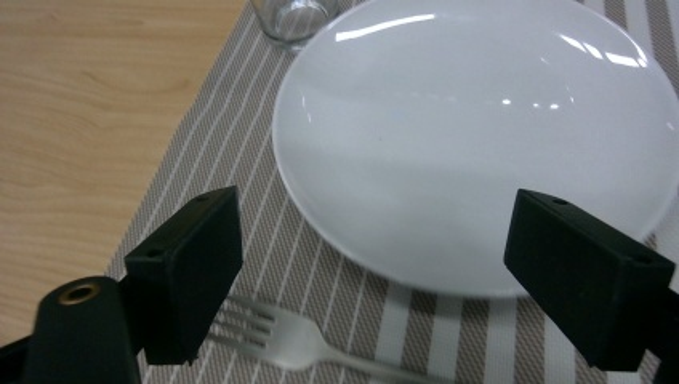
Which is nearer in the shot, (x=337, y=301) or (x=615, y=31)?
(x=337, y=301)

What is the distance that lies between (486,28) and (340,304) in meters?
0.191

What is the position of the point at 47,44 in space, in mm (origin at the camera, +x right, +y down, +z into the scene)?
(-251, -127, 298)

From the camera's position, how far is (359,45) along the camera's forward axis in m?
0.227

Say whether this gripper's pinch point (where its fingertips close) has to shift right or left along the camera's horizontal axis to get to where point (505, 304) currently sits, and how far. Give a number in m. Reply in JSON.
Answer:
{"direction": "right", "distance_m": 0.065}

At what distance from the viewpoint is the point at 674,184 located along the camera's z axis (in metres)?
0.150

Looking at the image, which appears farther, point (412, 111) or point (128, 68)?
point (128, 68)

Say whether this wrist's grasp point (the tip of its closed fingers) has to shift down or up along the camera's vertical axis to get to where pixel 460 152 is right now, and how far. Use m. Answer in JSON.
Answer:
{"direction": "up", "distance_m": 0.028}

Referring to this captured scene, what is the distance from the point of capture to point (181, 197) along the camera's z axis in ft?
0.673

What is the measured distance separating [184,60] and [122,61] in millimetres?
55

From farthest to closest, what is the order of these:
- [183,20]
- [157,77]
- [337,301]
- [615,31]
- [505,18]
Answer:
[183,20], [157,77], [505,18], [615,31], [337,301]

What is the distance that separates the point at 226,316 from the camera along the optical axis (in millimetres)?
169

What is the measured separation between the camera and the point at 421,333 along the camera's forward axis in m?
0.154

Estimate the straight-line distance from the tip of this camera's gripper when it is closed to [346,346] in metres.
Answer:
0.077

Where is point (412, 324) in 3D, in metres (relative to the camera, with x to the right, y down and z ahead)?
(0.033, 0.060, 0.156)

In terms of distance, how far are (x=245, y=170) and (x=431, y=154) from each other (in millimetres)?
107

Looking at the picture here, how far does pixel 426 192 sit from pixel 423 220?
0.016 metres

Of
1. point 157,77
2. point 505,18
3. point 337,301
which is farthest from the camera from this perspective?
point 157,77

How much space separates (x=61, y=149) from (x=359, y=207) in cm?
21.3

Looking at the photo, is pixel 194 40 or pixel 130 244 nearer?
pixel 130 244

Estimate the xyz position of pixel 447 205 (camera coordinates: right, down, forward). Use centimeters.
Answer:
(5.5, 0.7, 17.6)

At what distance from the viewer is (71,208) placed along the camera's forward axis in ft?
0.703

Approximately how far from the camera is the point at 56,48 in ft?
0.960

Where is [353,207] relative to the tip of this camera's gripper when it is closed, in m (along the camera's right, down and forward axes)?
(-0.002, 0.001, 0.068)

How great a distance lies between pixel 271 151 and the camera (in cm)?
21.0

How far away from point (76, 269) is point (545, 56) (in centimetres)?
29.8

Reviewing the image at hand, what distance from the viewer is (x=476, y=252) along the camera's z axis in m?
0.161
